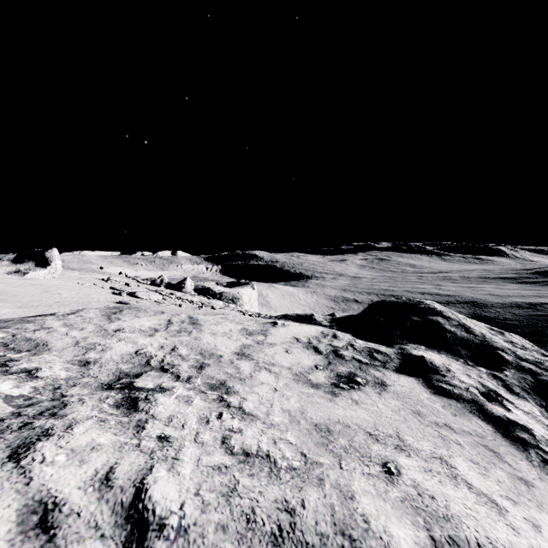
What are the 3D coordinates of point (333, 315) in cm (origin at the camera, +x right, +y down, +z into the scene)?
(346, 241, 1593)

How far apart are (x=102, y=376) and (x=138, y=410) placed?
1995 millimetres

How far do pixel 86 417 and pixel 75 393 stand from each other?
1.34 metres

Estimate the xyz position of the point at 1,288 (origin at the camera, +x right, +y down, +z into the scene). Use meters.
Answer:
(-13.44, 0.70, 13.50)

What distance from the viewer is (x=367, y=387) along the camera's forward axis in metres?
6.79

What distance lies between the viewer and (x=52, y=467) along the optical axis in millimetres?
2869

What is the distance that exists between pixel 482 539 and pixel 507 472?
2.15 m

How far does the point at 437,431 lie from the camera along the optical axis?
545 cm

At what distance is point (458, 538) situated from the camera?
10.6 feet

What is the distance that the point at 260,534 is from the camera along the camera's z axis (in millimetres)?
2891

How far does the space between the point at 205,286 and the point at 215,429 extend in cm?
4764

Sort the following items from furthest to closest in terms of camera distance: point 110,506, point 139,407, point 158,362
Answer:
point 158,362 → point 139,407 → point 110,506

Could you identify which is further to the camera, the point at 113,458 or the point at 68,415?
the point at 68,415

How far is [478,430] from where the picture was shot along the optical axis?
5750 millimetres

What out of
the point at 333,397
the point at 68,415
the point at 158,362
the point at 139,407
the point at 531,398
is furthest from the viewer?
the point at 531,398

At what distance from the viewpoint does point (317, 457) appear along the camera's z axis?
4.14 metres

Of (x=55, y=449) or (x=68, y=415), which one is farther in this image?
(x=68, y=415)

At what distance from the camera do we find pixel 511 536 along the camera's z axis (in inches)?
133

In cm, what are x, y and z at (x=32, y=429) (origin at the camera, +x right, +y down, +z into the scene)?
(-299, 193, 340)

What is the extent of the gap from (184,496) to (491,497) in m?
4.34

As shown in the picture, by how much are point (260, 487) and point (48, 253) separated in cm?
2455

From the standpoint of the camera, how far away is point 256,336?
369 inches

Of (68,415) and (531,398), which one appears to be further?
(531,398)
